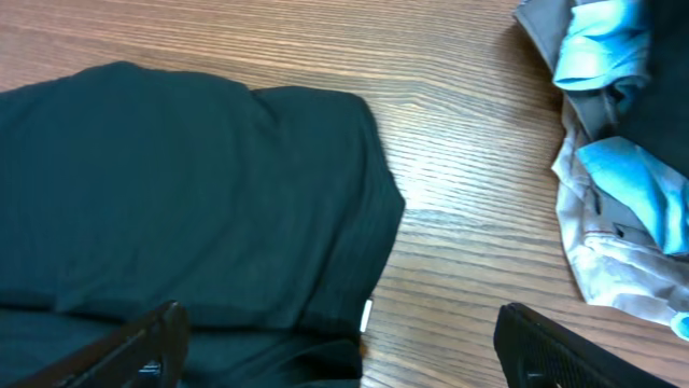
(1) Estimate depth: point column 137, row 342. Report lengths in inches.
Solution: 2.8
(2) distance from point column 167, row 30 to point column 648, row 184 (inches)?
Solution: 15.8
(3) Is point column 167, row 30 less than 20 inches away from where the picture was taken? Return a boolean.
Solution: true
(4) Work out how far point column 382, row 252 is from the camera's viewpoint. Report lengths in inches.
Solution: 11.0
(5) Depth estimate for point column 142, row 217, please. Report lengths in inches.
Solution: 12.6
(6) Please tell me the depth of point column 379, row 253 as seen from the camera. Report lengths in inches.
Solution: 11.0
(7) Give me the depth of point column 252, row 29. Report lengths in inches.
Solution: 12.8
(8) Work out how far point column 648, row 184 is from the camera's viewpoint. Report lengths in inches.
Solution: 7.2
